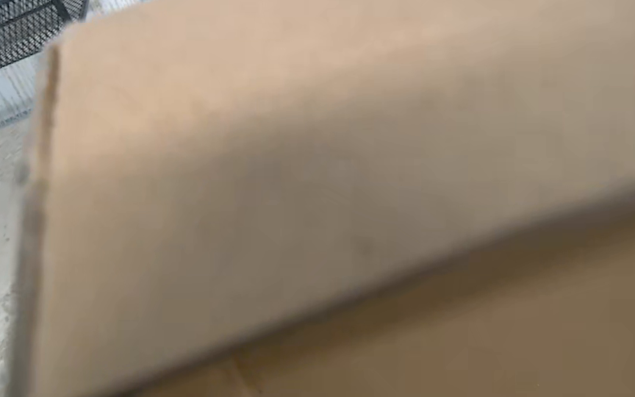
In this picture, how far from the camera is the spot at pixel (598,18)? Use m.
Roughly 0.062 m.

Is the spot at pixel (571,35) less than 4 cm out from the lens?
No.

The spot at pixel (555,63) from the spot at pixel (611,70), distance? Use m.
I get 0.005 m.

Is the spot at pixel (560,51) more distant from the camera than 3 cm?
Yes.

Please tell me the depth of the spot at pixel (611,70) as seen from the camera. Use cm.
The spot at pixel (611,70) sits about 5.9 cm away.

